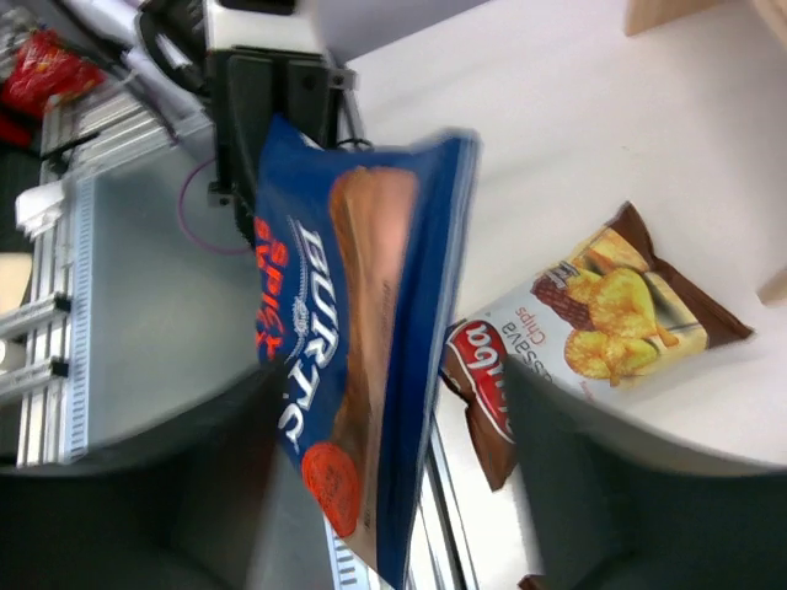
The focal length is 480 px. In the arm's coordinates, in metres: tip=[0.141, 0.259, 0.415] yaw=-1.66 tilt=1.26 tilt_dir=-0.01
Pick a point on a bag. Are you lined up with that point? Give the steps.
Bag: at (359, 232)
Going straight down, the gripper lands at: (392, 362)
Gap right in the image: about 0.003 m
Gap up in the image: about 0.021 m
Image right, in the arm's axes = (cos(yaw), sin(yaw)) = (cos(-1.66), sin(-1.66)) = (-0.089, -0.996)
Image up, in the arm's axes = (-sin(yaw), cos(yaw)) = (0.996, -0.089)
Move = gap right * image right + gap up * image up = 0.003 * (-0.089, -0.996) + 0.021 * (0.996, -0.089) = (0.021, -0.005) m
Goal = tip + move = (0.141, 0.259) + (0.021, -0.005) = (0.162, 0.254) m
Distance to move = sqrt(0.021^2 + (-0.005)^2) = 0.022 m
Lined up (within 0.02 m)? 0.022 >= 0.02, so no
